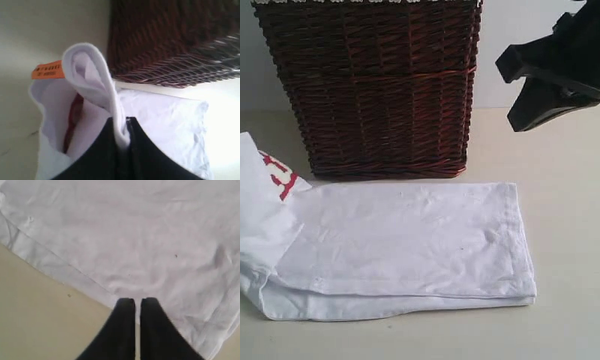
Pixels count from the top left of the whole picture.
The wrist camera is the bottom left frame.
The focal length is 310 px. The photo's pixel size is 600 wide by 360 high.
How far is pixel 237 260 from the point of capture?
334 mm

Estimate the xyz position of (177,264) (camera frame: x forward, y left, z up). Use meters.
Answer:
(0.358, -0.067, 0.006)

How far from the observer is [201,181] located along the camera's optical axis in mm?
349

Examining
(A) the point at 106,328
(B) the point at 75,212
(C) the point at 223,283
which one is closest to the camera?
(A) the point at 106,328

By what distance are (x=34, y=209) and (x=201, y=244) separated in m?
0.230

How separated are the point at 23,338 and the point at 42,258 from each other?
0.109 meters

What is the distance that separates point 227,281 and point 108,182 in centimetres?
19.1

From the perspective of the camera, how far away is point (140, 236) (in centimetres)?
37.3

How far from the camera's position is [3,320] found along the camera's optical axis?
0.440m

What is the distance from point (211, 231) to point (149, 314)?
10.51 inches

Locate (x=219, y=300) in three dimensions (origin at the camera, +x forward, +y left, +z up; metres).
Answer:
(0.341, -0.110, -0.034)

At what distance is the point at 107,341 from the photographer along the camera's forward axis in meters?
0.088

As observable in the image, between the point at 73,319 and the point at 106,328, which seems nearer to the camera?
the point at 106,328

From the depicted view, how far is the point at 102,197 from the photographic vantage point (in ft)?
1.281

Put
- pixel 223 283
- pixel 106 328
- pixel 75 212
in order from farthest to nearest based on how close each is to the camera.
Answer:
pixel 75 212 > pixel 223 283 > pixel 106 328

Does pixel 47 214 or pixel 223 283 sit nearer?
pixel 223 283

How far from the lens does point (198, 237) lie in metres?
0.350

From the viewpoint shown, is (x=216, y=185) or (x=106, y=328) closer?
(x=106, y=328)

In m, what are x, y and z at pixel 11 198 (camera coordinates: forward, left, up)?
(0.434, 0.152, 0.100)

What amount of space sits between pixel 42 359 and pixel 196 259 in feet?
0.774

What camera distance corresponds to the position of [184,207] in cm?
35.5

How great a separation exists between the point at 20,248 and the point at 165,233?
0.659ft

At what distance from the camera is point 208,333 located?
34.6 centimetres
